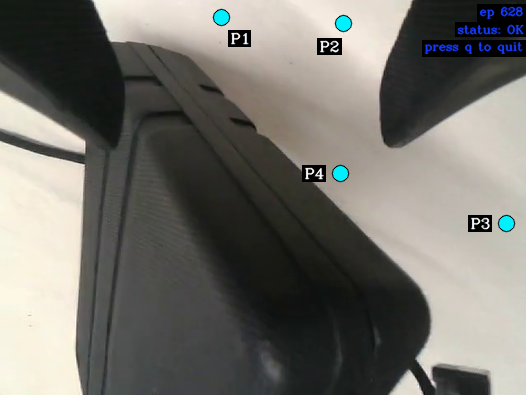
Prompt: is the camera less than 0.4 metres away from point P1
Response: yes

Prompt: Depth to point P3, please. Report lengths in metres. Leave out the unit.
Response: 0.302

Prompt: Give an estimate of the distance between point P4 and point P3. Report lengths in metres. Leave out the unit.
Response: 0.129

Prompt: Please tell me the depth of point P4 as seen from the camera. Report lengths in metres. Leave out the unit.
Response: 0.291

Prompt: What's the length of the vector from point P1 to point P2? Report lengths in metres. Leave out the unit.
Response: 0.072

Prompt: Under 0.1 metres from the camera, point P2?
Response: no

